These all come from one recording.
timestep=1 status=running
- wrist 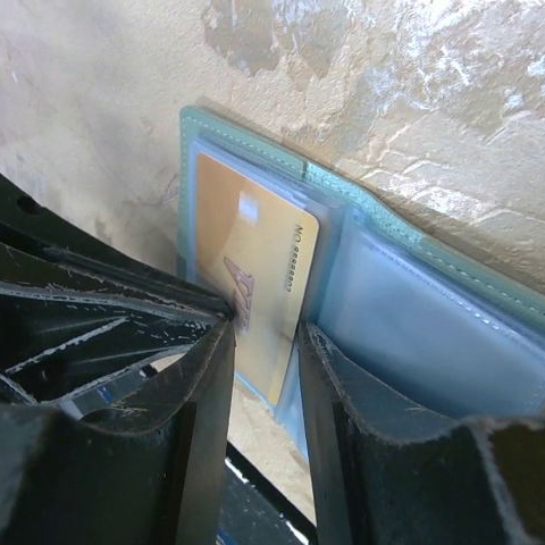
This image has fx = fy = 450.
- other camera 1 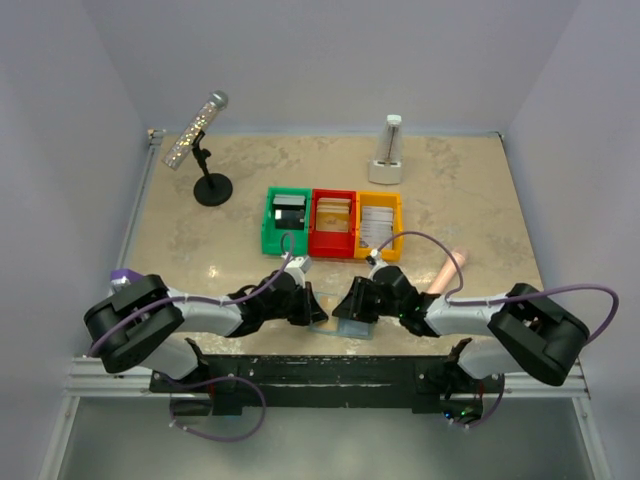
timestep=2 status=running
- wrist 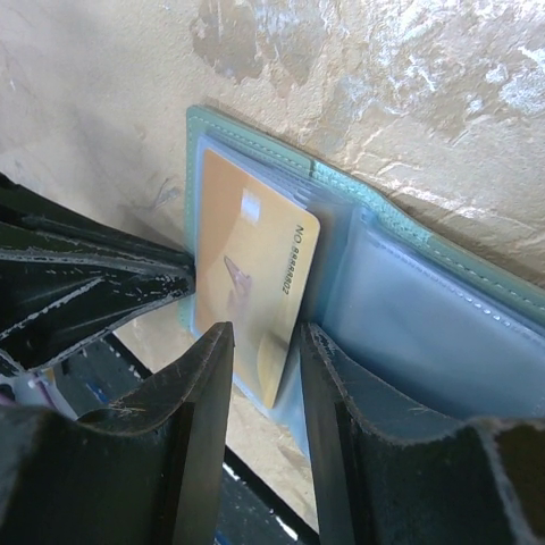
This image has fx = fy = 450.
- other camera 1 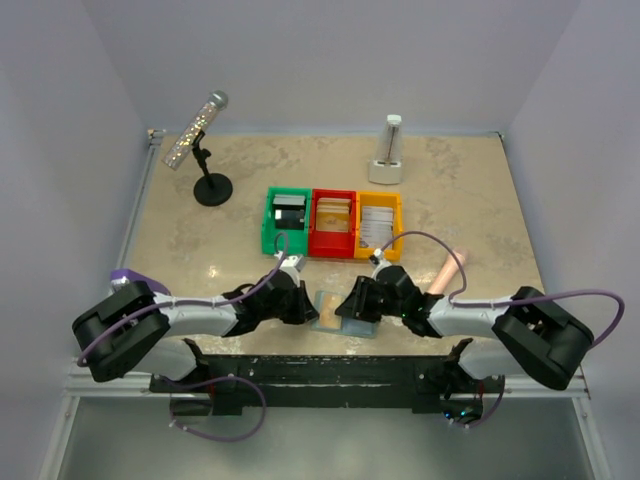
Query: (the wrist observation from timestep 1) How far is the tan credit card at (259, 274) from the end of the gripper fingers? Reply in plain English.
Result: The tan credit card at (259, 274) sits 2.0 centimetres from the gripper's fingertips.
